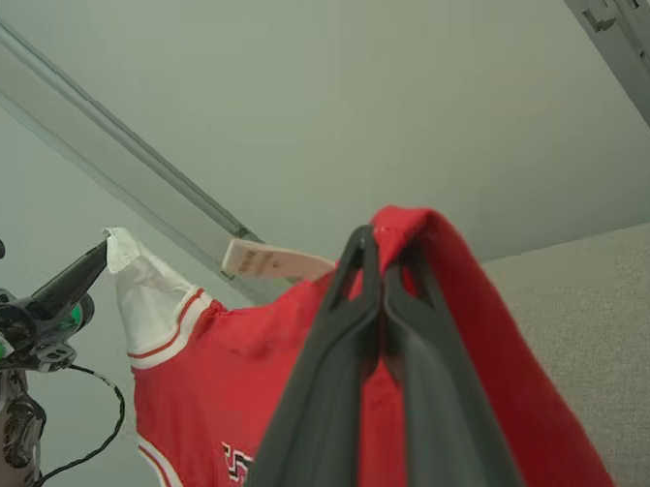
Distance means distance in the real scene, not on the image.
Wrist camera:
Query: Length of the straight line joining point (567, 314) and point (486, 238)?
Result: I get 0.44 meters.
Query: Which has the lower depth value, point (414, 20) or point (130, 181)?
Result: Going with point (414, 20).
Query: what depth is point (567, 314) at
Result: 0.43 meters from the camera.
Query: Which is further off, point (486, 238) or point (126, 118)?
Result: Point (126, 118).
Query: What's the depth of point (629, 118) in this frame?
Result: Looks like 0.56 meters.
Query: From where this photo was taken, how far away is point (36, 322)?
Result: About 0.42 meters.
